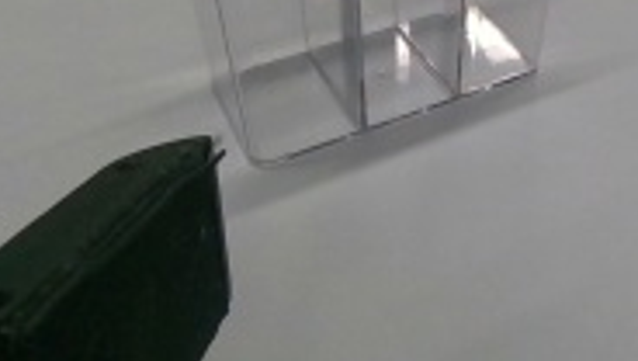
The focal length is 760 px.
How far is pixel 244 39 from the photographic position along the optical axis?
247 millimetres

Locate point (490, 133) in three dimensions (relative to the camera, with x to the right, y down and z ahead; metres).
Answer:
(0.067, -0.018, 0.289)

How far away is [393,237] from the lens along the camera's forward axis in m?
0.258

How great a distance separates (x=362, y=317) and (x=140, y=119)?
12.7cm

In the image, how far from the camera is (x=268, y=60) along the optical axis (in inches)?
10.05

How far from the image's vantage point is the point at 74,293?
0.071 meters

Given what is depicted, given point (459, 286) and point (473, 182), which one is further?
point (473, 182)

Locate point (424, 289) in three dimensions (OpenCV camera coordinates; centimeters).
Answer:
(3.4, 3.5, 24.3)

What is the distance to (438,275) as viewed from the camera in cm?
24.6

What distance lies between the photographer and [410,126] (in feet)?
0.968

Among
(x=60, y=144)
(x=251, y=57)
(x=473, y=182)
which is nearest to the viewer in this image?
(x=251, y=57)

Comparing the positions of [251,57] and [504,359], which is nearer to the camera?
[504,359]

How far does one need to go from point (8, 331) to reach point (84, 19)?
1.039 feet

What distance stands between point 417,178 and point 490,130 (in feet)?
0.126

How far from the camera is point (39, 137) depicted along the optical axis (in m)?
0.308

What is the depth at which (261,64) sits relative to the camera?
25.5 centimetres

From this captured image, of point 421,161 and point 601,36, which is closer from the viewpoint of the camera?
point 421,161

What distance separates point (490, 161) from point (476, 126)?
0.020 m

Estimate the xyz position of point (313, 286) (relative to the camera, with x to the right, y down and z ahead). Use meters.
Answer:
(0.000, 0.033, 0.249)

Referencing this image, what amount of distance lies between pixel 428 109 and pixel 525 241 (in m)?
0.073

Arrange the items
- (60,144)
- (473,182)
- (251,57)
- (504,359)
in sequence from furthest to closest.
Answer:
(60,144)
(473,182)
(251,57)
(504,359)

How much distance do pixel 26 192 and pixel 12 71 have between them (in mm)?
74

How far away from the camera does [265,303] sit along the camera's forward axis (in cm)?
24.6
